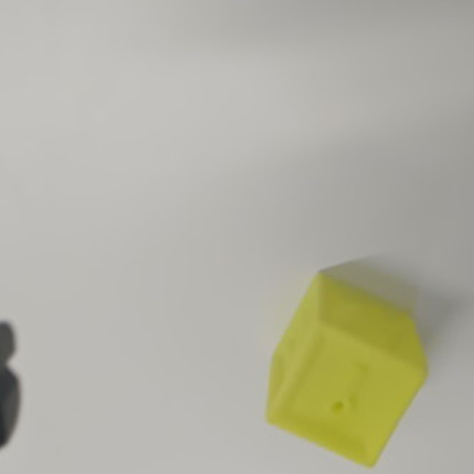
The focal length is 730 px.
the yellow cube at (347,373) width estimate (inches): 2.7
